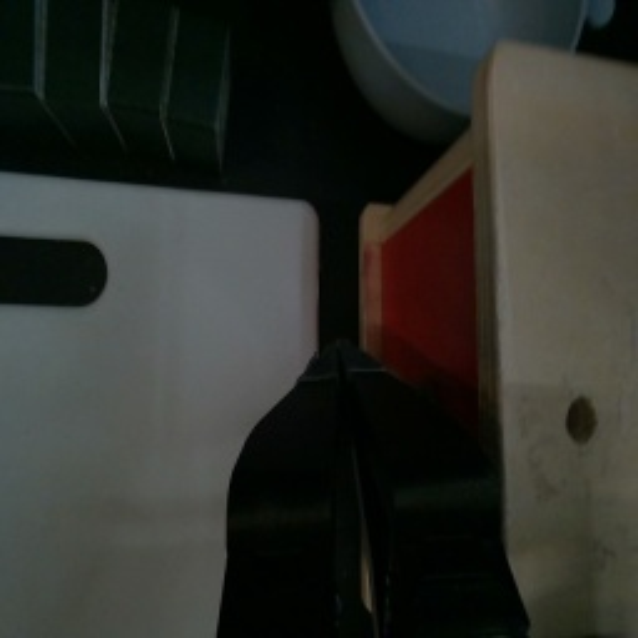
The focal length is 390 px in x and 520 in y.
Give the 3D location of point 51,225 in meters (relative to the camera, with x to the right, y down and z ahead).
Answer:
(-0.129, -0.034, 0.188)

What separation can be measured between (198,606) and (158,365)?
9.0 cm

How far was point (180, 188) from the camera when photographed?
205 mm

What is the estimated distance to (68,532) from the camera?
7.00 inches

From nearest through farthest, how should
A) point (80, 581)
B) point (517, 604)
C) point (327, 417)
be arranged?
point (517, 604)
point (327, 417)
point (80, 581)

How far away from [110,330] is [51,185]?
6.1 centimetres

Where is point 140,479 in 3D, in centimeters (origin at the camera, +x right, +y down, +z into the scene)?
(-8.5, 5.8, 18.6)

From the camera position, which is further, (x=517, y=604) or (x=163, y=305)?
(x=163, y=305)

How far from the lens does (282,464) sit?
0.248 feet

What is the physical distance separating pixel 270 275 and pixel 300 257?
0.059ft

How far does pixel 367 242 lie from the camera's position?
21.3cm

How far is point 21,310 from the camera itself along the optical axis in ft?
0.597

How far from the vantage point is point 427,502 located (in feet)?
0.230

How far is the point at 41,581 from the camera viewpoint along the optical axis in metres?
0.174

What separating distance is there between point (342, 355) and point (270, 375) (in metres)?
0.083

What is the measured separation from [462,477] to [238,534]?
0.042 meters

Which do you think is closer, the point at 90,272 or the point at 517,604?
the point at 517,604

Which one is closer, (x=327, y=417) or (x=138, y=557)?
(x=327, y=417)

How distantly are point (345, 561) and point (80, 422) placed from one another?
0.139m

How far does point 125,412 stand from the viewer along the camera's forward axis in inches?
7.38

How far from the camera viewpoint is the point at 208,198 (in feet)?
0.673

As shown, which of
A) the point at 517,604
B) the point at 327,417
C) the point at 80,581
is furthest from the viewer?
the point at 80,581

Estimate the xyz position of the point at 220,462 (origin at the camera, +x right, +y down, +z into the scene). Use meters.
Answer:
(-0.048, 0.054, 0.195)
